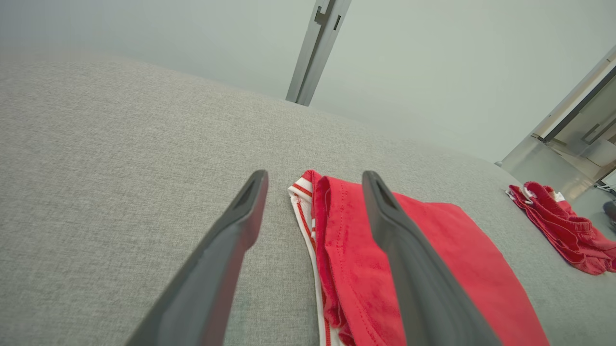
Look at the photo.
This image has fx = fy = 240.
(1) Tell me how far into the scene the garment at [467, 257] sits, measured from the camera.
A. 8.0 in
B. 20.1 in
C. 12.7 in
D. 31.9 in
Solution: A. 8.0 in
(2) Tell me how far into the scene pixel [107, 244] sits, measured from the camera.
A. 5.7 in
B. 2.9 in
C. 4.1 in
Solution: A. 5.7 in
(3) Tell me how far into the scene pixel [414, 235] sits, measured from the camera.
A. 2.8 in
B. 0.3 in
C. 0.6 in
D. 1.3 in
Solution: A. 2.8 in
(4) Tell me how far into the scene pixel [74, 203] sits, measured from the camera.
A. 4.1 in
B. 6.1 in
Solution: B. 6.1 in
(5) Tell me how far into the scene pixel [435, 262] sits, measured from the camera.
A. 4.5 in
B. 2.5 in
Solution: B. 2.5 in
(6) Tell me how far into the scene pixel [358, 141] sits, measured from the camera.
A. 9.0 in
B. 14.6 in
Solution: B. 14.6 in
